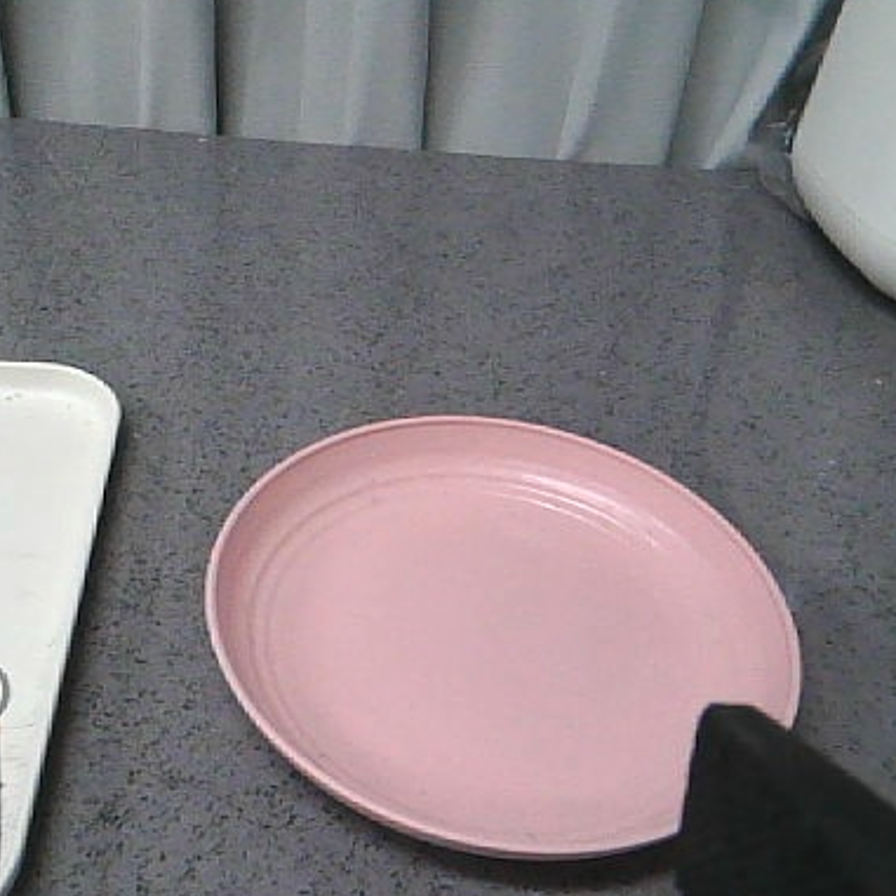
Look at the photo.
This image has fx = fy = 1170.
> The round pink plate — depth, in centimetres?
41.1 cm.
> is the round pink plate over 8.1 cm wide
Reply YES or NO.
YES.
